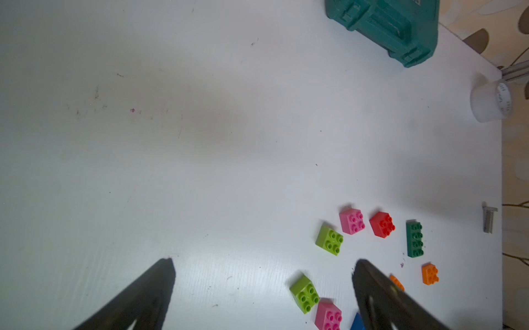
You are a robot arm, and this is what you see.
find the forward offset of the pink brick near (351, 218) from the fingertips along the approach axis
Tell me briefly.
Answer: Approximately 17.0 cm.
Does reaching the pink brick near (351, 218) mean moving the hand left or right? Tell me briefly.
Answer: The pink brick near (351, 218)? right.
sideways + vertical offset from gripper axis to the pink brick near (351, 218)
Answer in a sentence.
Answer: It's 14.7 cm right and 12.3 cm down.
